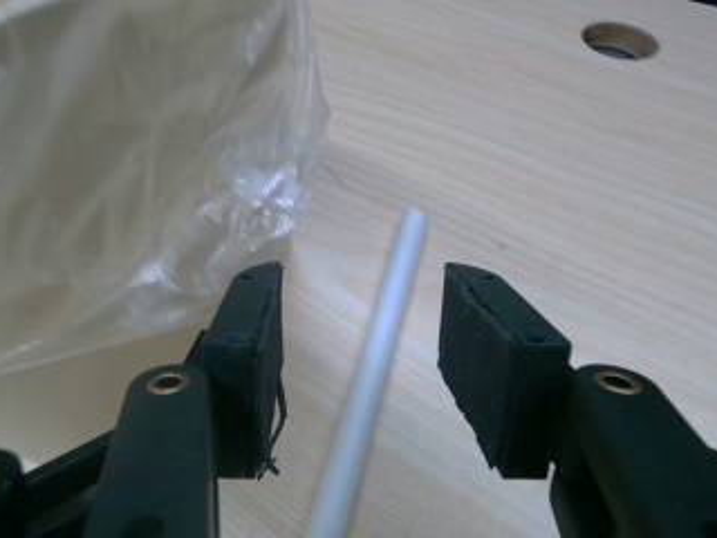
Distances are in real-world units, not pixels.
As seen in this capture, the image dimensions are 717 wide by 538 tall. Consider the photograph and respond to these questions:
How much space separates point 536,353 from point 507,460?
0.019 metres

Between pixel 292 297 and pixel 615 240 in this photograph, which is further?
pixel 615 240

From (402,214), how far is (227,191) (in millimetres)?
122

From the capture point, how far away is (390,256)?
22.7 cm

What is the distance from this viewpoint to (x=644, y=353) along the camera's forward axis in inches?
8.04

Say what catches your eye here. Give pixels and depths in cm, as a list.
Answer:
- white rod (373, 370): 19.3 cm

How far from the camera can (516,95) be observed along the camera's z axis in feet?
0.999

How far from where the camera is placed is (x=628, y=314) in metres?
0.214

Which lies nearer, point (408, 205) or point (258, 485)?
point (258, 485)

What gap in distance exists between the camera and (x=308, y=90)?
0.473 feet

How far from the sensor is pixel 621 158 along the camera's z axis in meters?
0.274

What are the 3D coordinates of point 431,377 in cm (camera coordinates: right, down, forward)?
(2.8, 4.2, 19.3)

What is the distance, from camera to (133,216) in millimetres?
111

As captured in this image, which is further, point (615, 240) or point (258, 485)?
point (615, 240)

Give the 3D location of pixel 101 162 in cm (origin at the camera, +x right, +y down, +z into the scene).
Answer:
(-5.3, -2.2, 9.6)

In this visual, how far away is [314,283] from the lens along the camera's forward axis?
8.52 inches

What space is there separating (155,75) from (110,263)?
0.044 meters
